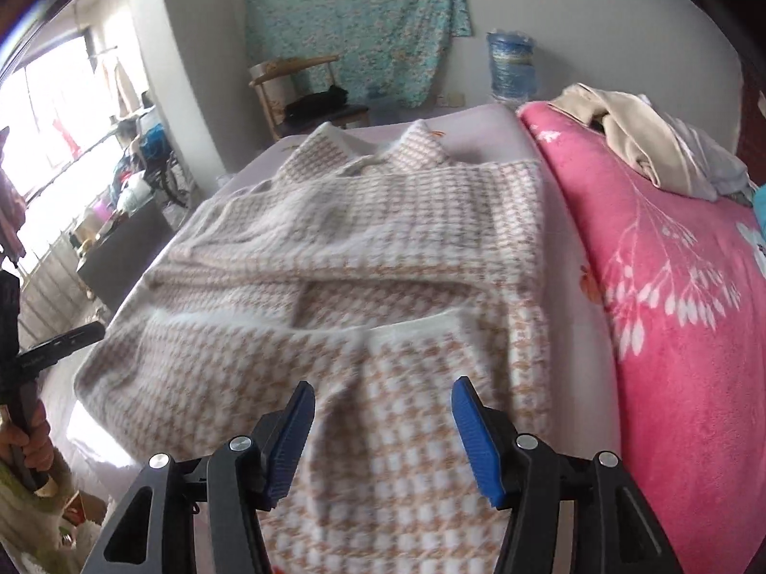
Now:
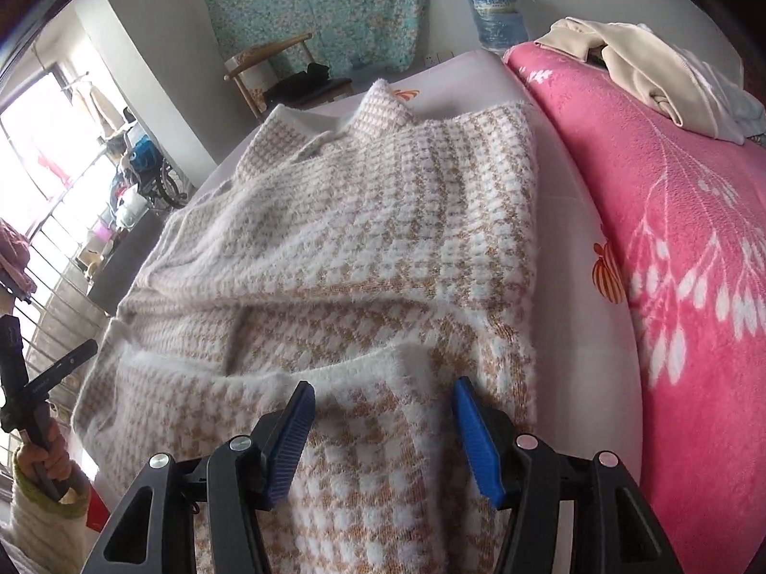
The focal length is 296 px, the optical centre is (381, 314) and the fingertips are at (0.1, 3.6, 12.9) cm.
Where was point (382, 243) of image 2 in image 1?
[440, 246]
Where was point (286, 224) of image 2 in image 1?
[349, 223]
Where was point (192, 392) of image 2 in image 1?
[268, 341]
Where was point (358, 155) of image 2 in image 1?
[408, 181]
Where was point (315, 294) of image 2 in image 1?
[394, 272]
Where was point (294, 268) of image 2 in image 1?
[374, 253]
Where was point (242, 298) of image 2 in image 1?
[320, 271]
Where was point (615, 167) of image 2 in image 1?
[600, 215]
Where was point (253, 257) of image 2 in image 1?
[324, 243]
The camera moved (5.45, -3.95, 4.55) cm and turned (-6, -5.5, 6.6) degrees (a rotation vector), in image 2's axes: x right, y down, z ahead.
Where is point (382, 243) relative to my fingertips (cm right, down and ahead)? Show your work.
Same point in image 1: (440, 246)
Lens distortion: small
With the camera's turn undone = (440, 246) rotated by (6, 5.5, -6.6) degrees = (462, 202)
Shift in x = 462 - 382 = 80 px
Pixels from centre = 462 - 381 = 81 px
Depth = (focal length * move right - pixels from centre * move ahead) / shift = (296 * 5.45 - 81 * 4.55) / 80 = (1613.2 - 368.55) / 80 = 1244.65 / 80 = 15.6 cm
Right of the camera = (x - centre x) * depth / focal length = (382 - 381) * 15.6 / 296 = 0.1 cm
Down from the camera = (y - centre y) * depth / focal length = (243 - 314) * 15.6 / 296 = -3.7 cm
Offset = (right, down, depth) - fingertips = (0.1, -3.7, 15.6) - (0.1, 3.6, 12.9) = (0.0, -7.3, 2.7) cm
Between the fingers? no
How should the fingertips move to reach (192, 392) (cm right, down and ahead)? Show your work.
Same point in image 1: (268, 341)
Lens distortion: too large to triangulate
Depth: about 14.6 cm
Right of the camera: about -11.2 cm
Down from the camera: about 4.7 cm
Offset = (right, down, depth) - fingertips = (-11.2, 4.7, 14.6) - (0.1, 3.6, 12.9) = (-11.3, 1.1, 1.7) cm
Between the fingers? no
